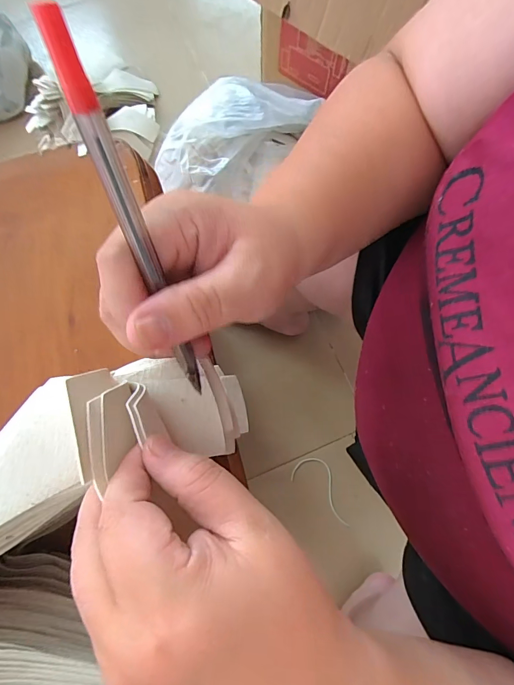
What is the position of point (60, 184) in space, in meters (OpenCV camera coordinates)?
(-0.174, -0.140, 0.325)

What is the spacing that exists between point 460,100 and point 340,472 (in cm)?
60.9

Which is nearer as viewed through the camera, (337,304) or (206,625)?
(206,625)

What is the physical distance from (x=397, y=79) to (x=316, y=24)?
0.409 metres

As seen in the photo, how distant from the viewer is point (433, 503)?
0.237 m

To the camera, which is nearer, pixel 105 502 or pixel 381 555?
pixel 105 502

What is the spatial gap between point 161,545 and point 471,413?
0.147 metres

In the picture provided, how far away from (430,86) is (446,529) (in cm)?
27.1

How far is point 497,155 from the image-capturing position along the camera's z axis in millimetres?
176

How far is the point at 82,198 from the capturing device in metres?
0.326

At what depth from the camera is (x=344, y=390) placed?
716 millimetres

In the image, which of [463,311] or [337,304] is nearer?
[463,311]

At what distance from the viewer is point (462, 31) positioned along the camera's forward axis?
0.630 feet

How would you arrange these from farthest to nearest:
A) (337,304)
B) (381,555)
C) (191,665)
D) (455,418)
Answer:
1. (381,555)
2. (337,304)
3. (455,418)
4. (191,665)

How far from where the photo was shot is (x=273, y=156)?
0.655 meters

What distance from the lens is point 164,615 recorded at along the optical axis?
0.117 metres

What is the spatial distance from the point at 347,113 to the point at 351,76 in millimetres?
59

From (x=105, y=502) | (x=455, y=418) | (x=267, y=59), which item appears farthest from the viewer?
(x=267, y=59)

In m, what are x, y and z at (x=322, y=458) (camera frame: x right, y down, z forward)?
(0.122, 0.217, 0.690)

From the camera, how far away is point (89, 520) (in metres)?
0.148

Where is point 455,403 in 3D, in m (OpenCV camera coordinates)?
(0.098, 0.030, 0.182)

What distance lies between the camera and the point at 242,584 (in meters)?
0.127

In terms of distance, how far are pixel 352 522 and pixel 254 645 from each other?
61.3 centimetres
